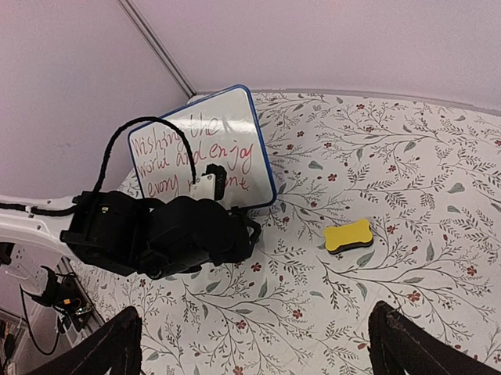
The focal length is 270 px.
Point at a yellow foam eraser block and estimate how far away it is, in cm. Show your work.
Pixel: (352, 236)
Endpoints: (345, 225), (351, 249)
Span in pixels = sqrt((351 - 345)^2 + (249 - 225)^2) = 25 px
Real span ≈ 3.5 cm
Depth = focal length * real span / span in pixels = 270 * 3.5 / 25 = 37.8 cm
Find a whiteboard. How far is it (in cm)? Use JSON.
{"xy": [220, 125], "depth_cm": 45.0}
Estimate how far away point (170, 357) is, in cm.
37.2
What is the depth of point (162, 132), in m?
0.50
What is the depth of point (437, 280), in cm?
27.9
